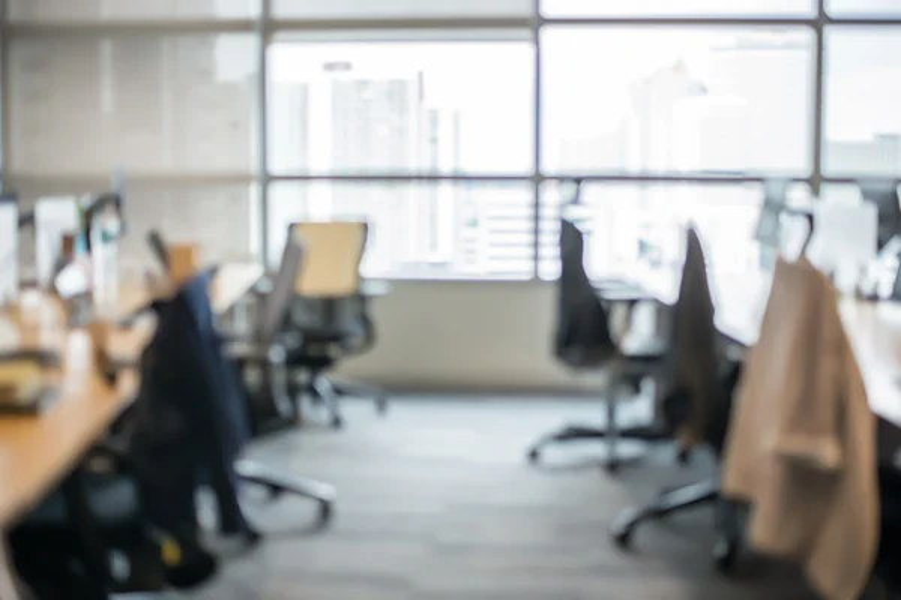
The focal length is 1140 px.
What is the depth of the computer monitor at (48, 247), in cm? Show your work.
Edges: (45, 196), (47, 286)
Actual size ≈ 36.1 cm
Apparent size = sqrt((47 - 45)^2 + (286 - 196)^2) = 90 px
Distance from the camera = focal length * actual size / apparent size = 1140 * 36.1 / 90 = 457.3 cm
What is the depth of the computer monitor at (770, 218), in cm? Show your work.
Edges: (776, 179), (765, 245)
Actual size ≈ 30.8 cm
Apparent size = sqrt((776 - 765)^2 + (245 - 179)^2) = 67 px
Distance from the camera = focal length * actual size / apparent size = 1140 * 30.8 / 67 = 524.1 cm
